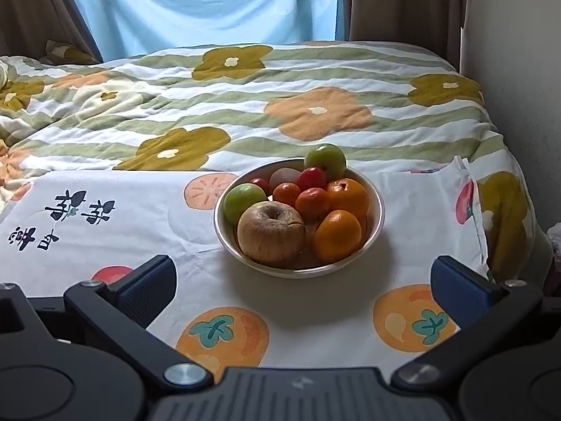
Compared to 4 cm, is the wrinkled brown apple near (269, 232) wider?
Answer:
yep
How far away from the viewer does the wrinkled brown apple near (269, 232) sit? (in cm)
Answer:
39.2 cm
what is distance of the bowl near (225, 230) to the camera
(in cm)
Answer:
44.5 cm
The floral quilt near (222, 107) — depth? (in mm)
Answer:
1125 mm
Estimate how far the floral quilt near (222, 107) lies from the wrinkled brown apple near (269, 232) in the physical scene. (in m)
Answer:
0.793 m
